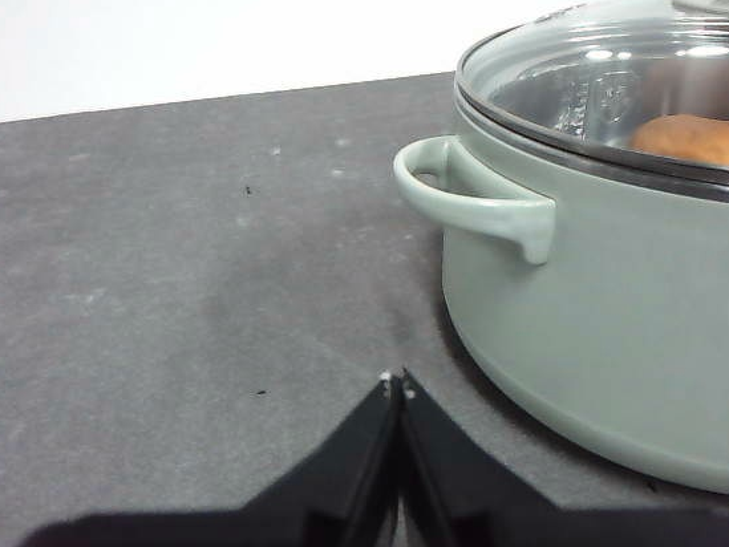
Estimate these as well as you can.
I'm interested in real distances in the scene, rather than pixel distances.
Q: how far is it the point at (272, 178) to the point at (295, 169)
A: 24 mm
Q: How long would a straight line from the point at (319, 499) to the point at (61, 76) be?
A: 744 mm
Q: what depth is the point at (425, 78) at
A: 727 mm
Q: Is it the point at (8, 371) or the point at (319, 499) that's closer to the camera?
A: The point at (319, 499)
